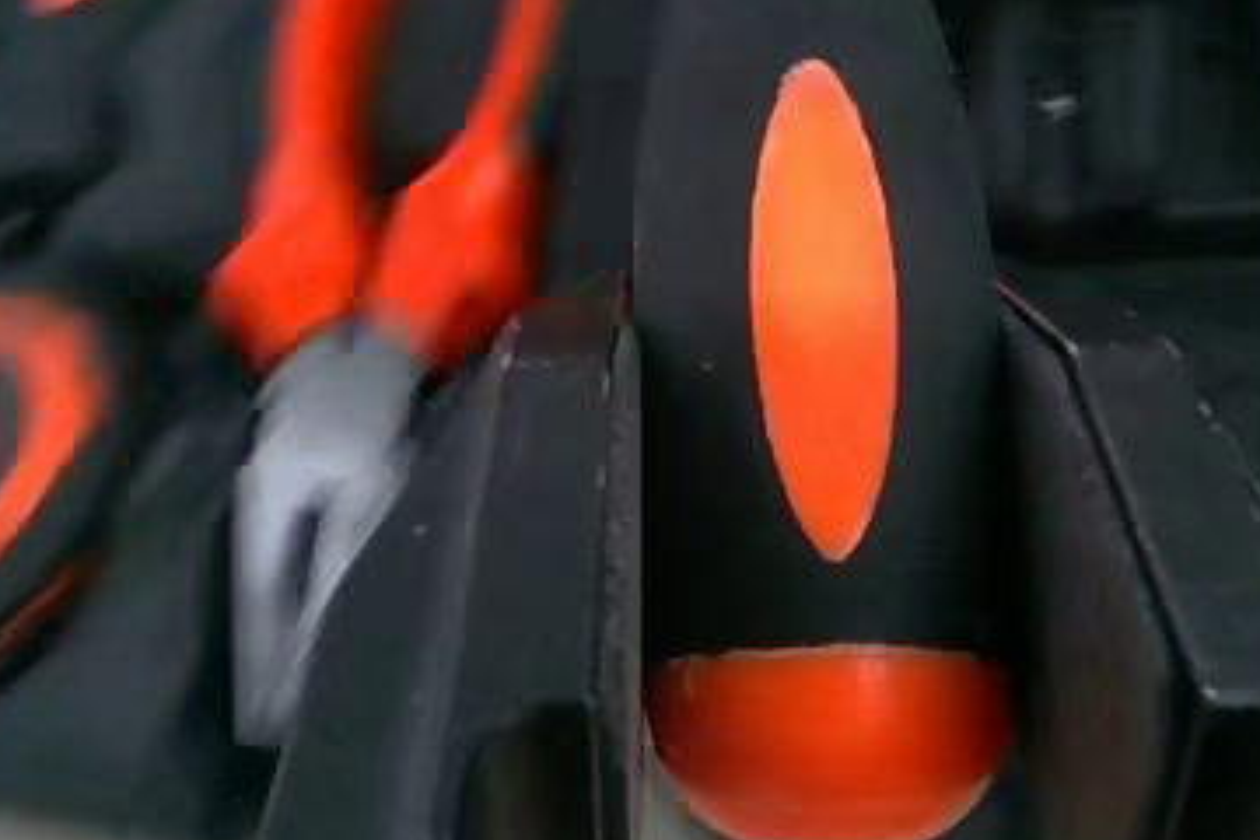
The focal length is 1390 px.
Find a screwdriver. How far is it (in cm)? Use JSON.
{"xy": [813, 299], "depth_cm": 7.9}
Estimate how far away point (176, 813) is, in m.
0.150
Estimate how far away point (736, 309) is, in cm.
8.0
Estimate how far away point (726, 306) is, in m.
0.080
